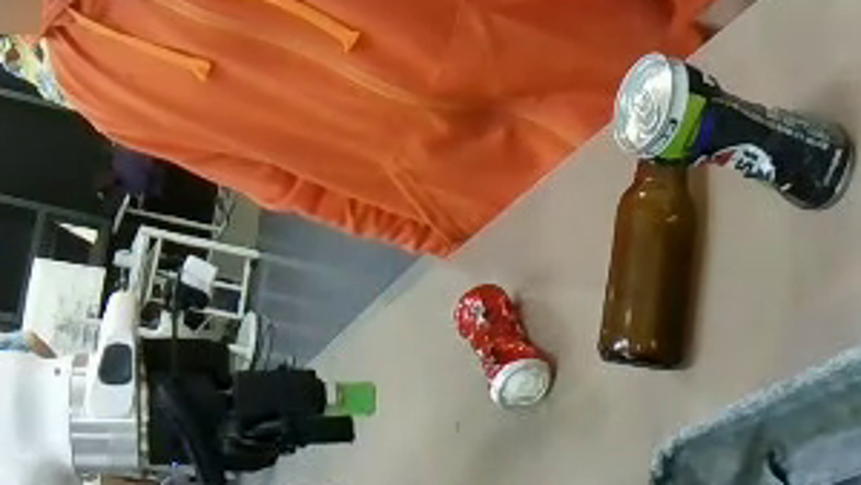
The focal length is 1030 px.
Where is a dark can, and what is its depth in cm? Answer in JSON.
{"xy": [675, 116], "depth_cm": 51.8}
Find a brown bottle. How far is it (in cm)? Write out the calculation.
Position in the image: (650, 294)
Endpoints: (612, 258), (692, 270)
Apparent size = √((692 - 612)² + (270 - 258)²) = 81 px
Actual size ≈ 5.3 cm
Distance from the camera = focal length × actual size / apparent size = 1030 × 5.3 / 81 = 67.4 cm
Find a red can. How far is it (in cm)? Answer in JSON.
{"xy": [489, 322], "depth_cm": 86.0}
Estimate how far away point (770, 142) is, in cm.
54.9
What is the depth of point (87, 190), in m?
6.082
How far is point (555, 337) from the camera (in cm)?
83.2
